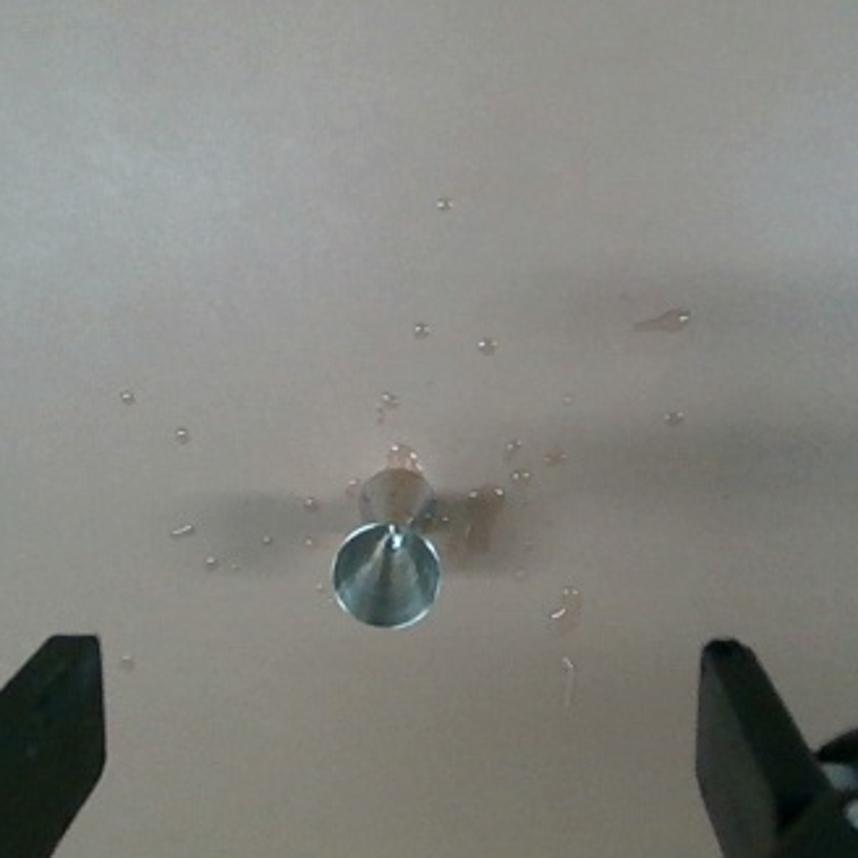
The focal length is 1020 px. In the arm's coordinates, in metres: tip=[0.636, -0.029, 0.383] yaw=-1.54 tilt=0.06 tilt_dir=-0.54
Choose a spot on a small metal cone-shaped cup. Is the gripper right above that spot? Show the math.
Small metal cone-shaped cup: at (383, 568)
Spot straight below the gripper: (424, 401)
Gap right in the picture ~ -0.019 m
Gap up in the picture ~ -0.062 m
Picture right, in the arm's axes = (cos(yaw), sin(yaw)) = (cos(-1.54), sin(-1.54)) = (0.031, -1.000)
Picture up, in the arm's axes = (-sin(yaw), cos(yaw)) = (1.000, 0.031)
Move = gap right * picture right + gap up * picture up = -0.019 * (0.031, -1.000) + (-0.062) * (1.000, 0.031) = (-0.063, 0.017) m
New position = tip + move = (0.636, -0.029) + (-0.063, 0.017) = (0.573, -0.012) m
Length of the move = sqrt((-0.063)**2 + 0.017**2) = 0.065 m
Lined up (within 0.02 m)? 0.065 >= 0.02, so no
